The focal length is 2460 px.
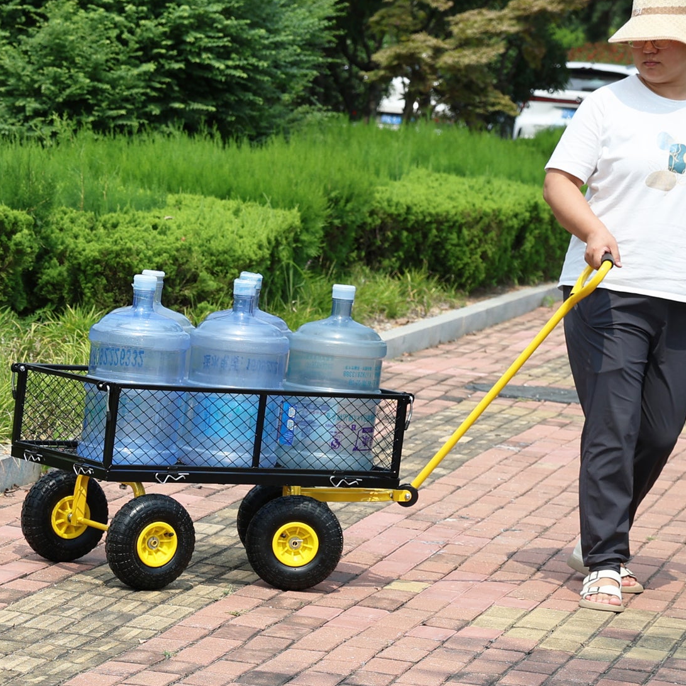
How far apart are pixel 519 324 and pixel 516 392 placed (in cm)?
442

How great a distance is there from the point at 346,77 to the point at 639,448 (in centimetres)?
3043

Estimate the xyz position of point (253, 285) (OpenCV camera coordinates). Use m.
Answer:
(-0.31, -0.20, 8.43)

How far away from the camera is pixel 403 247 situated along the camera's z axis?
1879 centimetres

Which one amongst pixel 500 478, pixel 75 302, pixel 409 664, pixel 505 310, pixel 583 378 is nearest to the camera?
pixel 409 664

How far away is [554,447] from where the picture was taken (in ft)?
41.1

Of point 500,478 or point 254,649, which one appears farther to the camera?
point 500,478

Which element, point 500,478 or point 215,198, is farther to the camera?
point 215,198

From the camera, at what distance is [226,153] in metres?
17.9

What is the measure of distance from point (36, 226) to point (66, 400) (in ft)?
13.2

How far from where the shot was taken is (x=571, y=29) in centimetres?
7389

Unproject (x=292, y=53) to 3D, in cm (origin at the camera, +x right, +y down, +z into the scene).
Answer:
(-46, -263, 2239)

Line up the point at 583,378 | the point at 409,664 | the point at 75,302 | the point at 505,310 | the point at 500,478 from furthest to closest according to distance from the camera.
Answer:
the point at 505,310, the point at 75,302, the point at 500,478, the point at 583,378, the point at 409,664

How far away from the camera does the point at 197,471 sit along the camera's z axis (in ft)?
26.0

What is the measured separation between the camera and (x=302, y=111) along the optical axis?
24.4 metres

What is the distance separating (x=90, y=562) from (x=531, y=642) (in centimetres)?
182

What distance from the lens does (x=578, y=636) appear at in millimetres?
7693

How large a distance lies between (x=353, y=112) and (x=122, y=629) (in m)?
31.1

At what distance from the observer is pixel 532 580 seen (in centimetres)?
872

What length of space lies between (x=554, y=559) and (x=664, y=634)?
1.46 metres

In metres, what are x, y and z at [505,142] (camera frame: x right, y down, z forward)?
(1.71, -2.12, 25.92)

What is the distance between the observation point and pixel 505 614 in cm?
803

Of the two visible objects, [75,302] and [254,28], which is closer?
[75,302]
